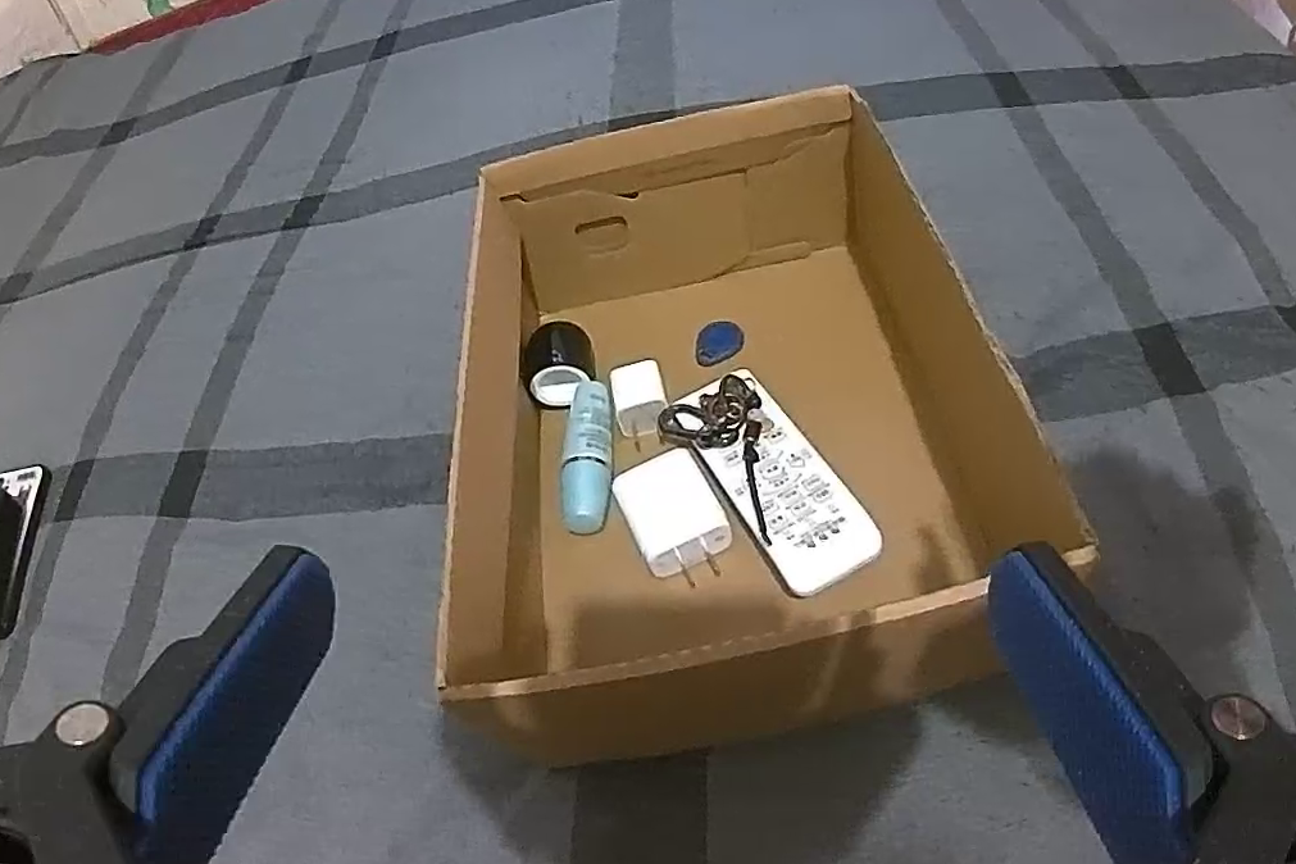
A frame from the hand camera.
- Which of the cardboard box at 778,217 and the white charger at 678,523 is the camera farther from?
- the cardboard box
- Quick check: how far is the white remote at 821,535 from the white charger at 678,523?
- about 6.6 cm
- Determine whether the white charger at 678,523 is narrower than 8 cm. Answer yes or no.
- yes
